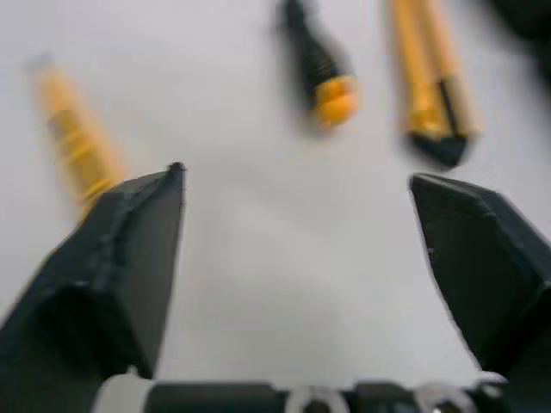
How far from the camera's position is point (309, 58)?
0.661 feet

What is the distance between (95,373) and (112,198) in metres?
0.03

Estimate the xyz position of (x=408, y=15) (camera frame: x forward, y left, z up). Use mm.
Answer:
(237, -94, 134)

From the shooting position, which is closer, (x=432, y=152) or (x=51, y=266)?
(x=51, y=266)

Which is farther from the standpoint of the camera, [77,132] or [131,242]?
[77,132]

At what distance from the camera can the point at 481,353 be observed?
0.218 feet

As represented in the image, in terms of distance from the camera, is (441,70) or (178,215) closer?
(178,215)

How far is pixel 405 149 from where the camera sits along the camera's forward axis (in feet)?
0.61

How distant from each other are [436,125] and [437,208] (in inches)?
5.03

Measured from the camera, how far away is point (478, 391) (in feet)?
0.20

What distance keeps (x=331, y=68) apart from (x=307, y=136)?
0.05m

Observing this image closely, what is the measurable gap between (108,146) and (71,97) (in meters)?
0.04

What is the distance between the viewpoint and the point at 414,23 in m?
0.23

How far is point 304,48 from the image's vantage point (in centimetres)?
20.7

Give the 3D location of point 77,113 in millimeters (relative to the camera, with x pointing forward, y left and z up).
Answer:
(176, 104, 48)

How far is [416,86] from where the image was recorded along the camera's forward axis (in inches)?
8.05

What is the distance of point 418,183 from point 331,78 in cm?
11.4

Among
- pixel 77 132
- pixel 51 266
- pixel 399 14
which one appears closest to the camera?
pixel 51 266

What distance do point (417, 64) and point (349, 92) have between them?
6.2 cm

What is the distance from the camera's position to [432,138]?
0.619 ft

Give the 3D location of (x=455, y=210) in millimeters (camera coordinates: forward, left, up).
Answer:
(76, -41, -1)

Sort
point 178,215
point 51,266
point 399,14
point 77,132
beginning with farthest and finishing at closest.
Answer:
point 399,14
point 77,132
point 178,215
point 51,266

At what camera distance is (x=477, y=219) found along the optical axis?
0.224 feet
